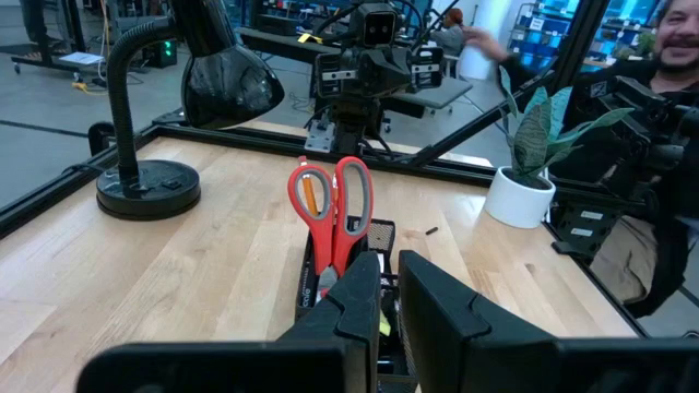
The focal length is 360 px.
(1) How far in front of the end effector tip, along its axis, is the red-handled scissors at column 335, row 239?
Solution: 7 inches.
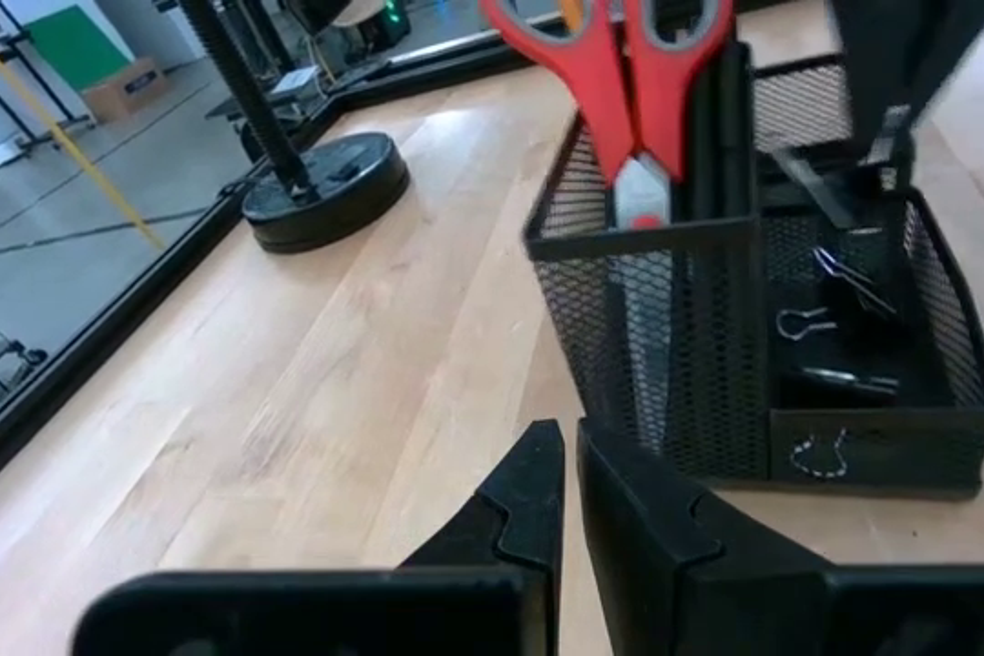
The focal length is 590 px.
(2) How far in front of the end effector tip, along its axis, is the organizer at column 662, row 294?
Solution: 2 inches.
